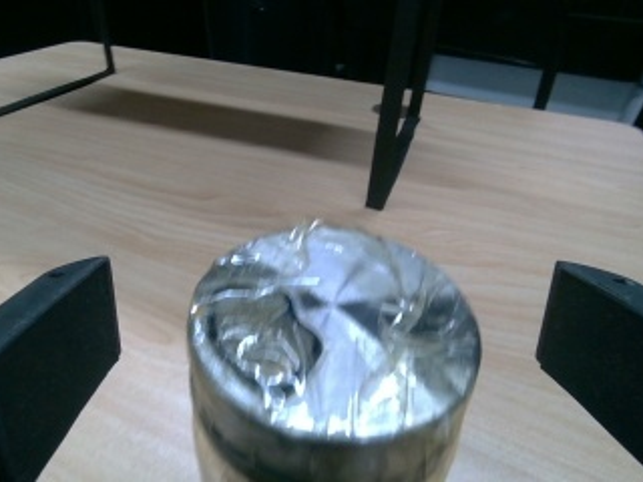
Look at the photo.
**Tell me: the point at (292, 197) or the point at (629, 67), which is nearer the camera?**
The point at (292, 197).

**which of the point at (433, 195) and the point at (408, 155) does the camera see from farther away**
The point at (408, 155).

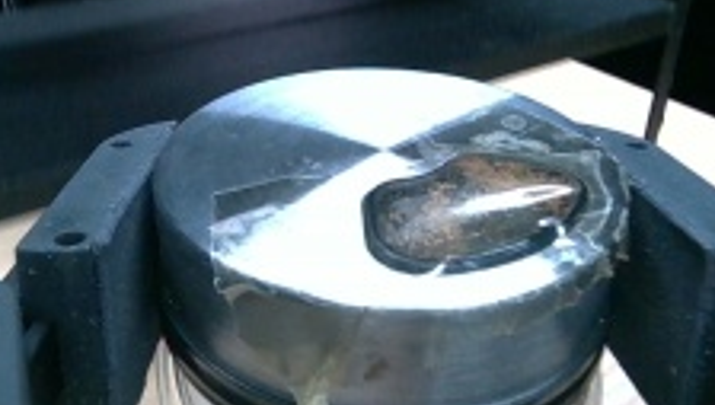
**Tell me: the point at (247, 256) or the point at (1, 164), which is nearer the camera?**
The point at (247, 256).

**which of the point at (43, 138) and the point at (199, 403) does the camera see from farther away**
The point at (43, 138).

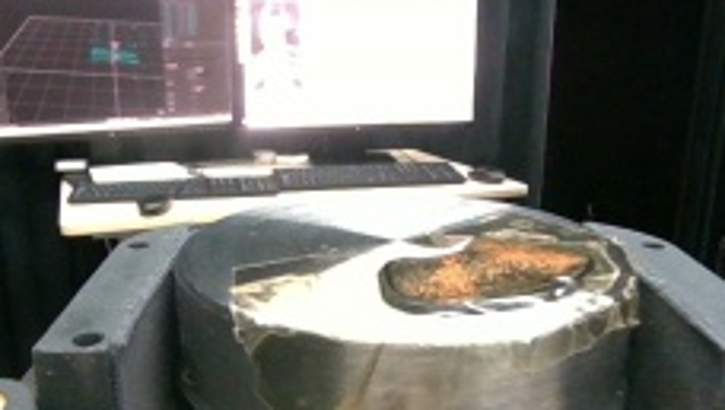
**Tell me: the metal lid at pixel (405, 332) or the point at (1, 77), which is nearer the camera?**
The metal lid at pixel (405, 332).

**which of the point at (166, 125) and the point at (434, 373) does the camera see from farther away**
The point at (166, 125).

